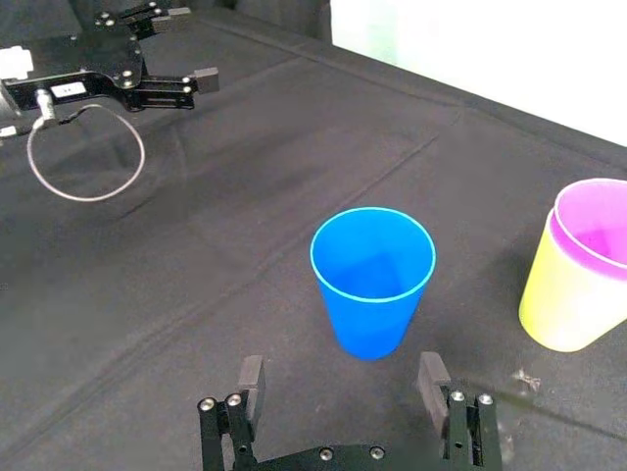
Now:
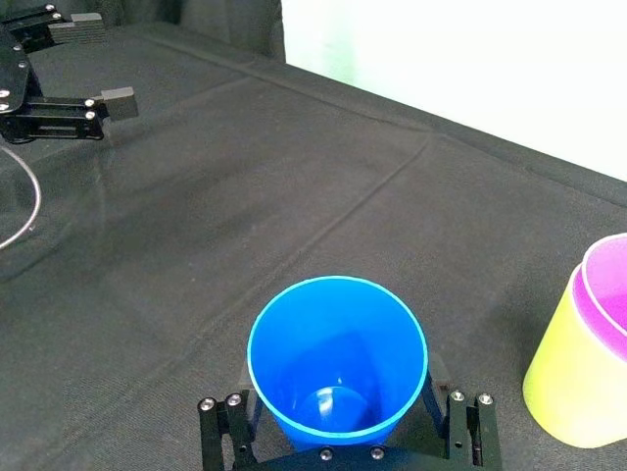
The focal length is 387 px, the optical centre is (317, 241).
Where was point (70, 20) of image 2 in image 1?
[166, 14]
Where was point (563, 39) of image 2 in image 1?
[604, 17]
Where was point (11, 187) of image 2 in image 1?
[111, 150]
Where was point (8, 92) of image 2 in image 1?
[130, 72]
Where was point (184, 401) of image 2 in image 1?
[256, 306]
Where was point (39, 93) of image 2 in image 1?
[146, 73]
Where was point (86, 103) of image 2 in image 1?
[183, 80]
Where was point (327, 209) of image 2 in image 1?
[368, 171]
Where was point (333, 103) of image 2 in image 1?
[376, 81]
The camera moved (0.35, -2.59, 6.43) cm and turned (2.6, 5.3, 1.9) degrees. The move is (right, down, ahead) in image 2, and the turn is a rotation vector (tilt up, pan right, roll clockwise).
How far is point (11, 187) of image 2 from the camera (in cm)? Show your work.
Same point in image 1: (111, 150)
Lens distortion: small
With the camera's turn undone = (111, 150) rotated by (-2.6, -5.3, -1.9) degrees = (62, 172)
Parallax in x = 62 - 11 = 51 px
Pixels from centre = 62 - 317 = -255 px
Depth = (focal length * move right - pixels from centre * move ahead) / parallax = (387 * 0.35 - (-255) * 6.43) / 51 = (135.45 - (-1639.65)) / 51 = 1775.1 / 51 = 34.8 cm
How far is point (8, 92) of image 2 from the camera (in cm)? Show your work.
Same point in image 1: (130, 72)
Lens distortion: small
With the camera's turn undone = (130, 72) rotated by (-2.6, -5.3, -1.9) degrees = (82, 92)
Parallax in x = 82 - 8 = 74 px
Pixels from centre = 82 - 317 = -235 px
Depth = (focal length * move right - pixels from centre * move ahead) / parallax = (387 * 0.35 - (-235) * 6.43) / 74 = (135.45 - (-1511.05)) / 74 = 1646.5 / 74 = 22.2 cm
